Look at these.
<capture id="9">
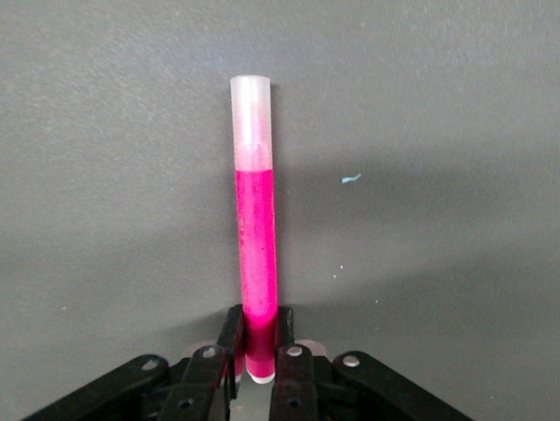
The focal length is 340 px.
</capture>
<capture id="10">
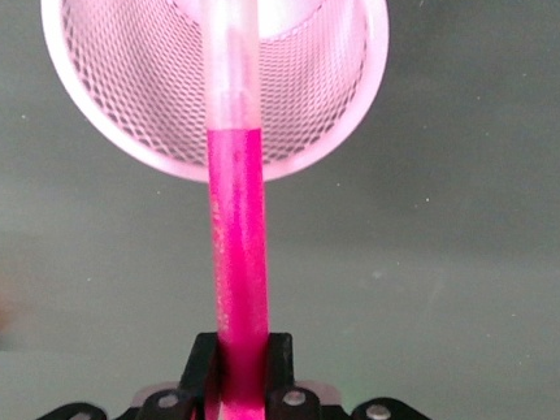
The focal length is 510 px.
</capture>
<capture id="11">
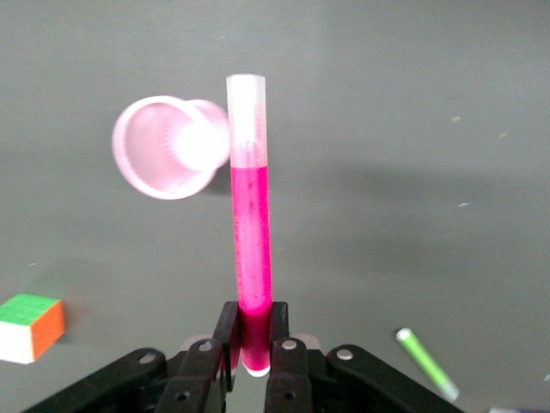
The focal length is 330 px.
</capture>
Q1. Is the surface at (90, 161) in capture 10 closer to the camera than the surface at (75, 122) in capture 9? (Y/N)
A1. N.

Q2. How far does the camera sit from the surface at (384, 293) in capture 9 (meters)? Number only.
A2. 0.162

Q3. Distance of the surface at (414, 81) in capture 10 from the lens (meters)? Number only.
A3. 0.242

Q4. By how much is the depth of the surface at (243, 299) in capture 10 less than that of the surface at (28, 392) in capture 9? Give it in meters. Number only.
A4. 0.025

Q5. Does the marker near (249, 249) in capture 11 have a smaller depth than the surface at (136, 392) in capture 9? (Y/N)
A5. N.

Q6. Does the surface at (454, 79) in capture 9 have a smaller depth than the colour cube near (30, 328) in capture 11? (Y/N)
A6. Y.

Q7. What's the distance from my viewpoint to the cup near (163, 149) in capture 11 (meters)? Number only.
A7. 0.375

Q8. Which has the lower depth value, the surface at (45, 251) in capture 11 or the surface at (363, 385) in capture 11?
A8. surface at (363, 385) in capture 11

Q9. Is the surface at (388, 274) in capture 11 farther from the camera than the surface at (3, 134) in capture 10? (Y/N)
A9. Y.

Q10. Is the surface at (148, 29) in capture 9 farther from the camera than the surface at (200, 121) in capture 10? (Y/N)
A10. N.

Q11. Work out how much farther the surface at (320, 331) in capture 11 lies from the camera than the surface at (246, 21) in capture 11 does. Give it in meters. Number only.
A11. 0.115

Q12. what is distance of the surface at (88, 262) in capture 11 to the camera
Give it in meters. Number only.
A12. 0.450

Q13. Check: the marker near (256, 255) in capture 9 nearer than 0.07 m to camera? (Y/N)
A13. N.

